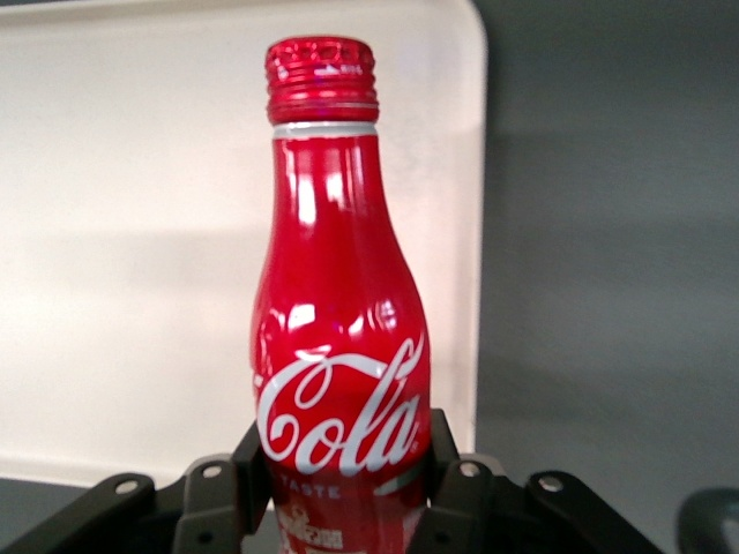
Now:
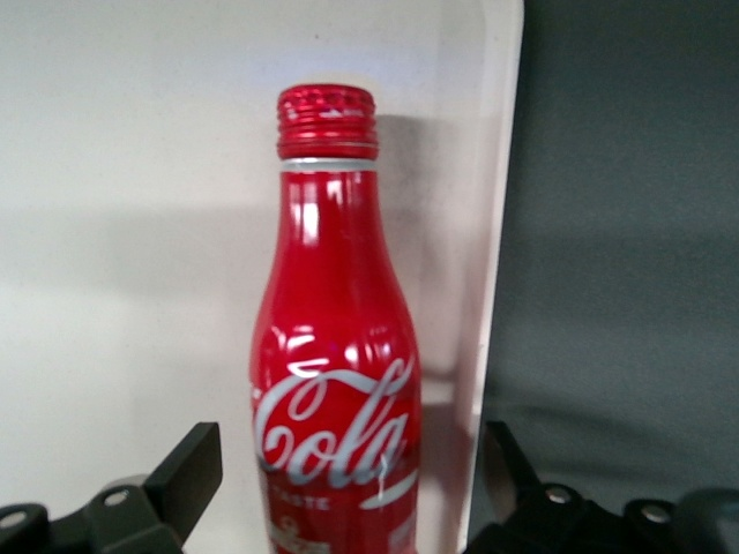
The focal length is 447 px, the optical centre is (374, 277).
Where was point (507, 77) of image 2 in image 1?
[480, 95]
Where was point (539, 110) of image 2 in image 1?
[506, 116]
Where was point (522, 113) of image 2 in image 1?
[493, 120]
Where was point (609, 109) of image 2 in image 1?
[556, 112]
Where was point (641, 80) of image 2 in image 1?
[577, 89]
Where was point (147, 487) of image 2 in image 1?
on the gripper
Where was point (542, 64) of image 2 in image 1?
[505, 83]
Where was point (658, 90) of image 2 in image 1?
[591, 96]
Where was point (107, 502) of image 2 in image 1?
on the gripper
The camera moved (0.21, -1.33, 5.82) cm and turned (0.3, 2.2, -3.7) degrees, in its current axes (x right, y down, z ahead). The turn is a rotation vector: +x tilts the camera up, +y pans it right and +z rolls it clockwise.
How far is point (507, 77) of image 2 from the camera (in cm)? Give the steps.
Match in image 1: (480, 95)
Lens distortion: small
Without the rotation = (480, 95) rotated by (-0.3, -2.2, 3.7) degrees = (473, 106)
Shift in x = 473 − 507 = -34 px
Pixels from centre = 473 − 374 = 99 px
Depth = (focal length × move right − pixels from centre × move ahead) / shift = (447 × 0.21 − 99 × 5.82) / (-34) = (93.87 − 576.18) / (-34) = -482.31 / (-34) = 14.2 cm
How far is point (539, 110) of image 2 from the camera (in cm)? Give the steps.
Match in image 1: (506, 116)
Lens distortion: small
Without the rotation = (506, 116) rotated by (-0.3, -2.2, 3.7) degrees = (497, 129)
Shift in x = 497 − 539 = -42 px
Pixels from centre = 497 − 374 = 123 px
Depth = (focal length × move right − pixels from centre × move ahead) / shift = (447 × 0.21 − 123 × 5.82) / (-42) = (93.87 − 715.86) / (-42) = -621.99 / (-42) = 14.8 cm
